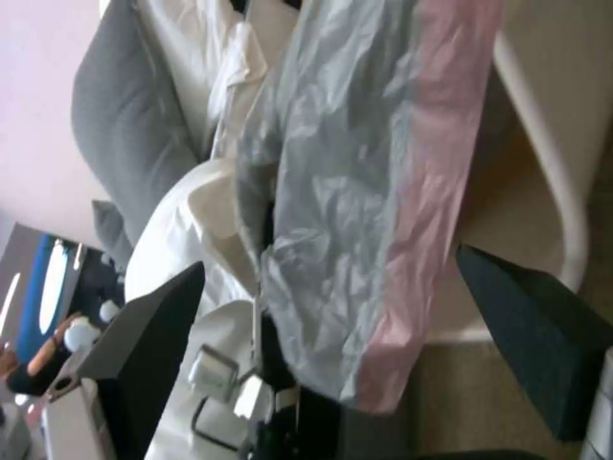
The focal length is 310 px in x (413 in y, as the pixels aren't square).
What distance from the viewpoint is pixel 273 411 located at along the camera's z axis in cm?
28.7

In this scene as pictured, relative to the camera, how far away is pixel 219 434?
0.442m

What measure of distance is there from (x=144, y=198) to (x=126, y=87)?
0.166m

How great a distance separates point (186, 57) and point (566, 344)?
71.4 cm

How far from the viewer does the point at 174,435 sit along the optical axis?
0.427 metres

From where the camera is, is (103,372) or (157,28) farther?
(157,28)

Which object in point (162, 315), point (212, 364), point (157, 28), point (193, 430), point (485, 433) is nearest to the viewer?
point (162, 315)

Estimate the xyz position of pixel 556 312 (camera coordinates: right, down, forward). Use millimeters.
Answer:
(65, 16, 81)

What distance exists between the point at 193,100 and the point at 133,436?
2.237ft

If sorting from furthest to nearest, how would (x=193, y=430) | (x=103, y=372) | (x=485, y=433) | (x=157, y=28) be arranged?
(x=157, y=28)
(x=485, y=433)
(x=193, y=430)
(x=103, y=372)

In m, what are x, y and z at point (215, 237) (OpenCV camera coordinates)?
(-0.106, 0.006, 0.357)

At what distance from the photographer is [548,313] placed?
0.081 m

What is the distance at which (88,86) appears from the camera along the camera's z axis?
0.628m

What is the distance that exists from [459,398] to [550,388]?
0.605 metres

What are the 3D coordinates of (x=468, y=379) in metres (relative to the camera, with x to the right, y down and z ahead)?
(0.307, 0.214, 0.591)

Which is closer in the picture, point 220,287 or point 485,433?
point 220,287

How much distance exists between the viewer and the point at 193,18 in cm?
63.3

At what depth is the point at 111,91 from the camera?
1.997 ft

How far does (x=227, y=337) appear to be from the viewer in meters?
0.469

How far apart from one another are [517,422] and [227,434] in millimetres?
460

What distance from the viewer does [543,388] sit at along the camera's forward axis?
8.2cm

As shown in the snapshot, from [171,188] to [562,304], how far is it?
62.9 cm

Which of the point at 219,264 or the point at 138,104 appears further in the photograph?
the point at 138,104
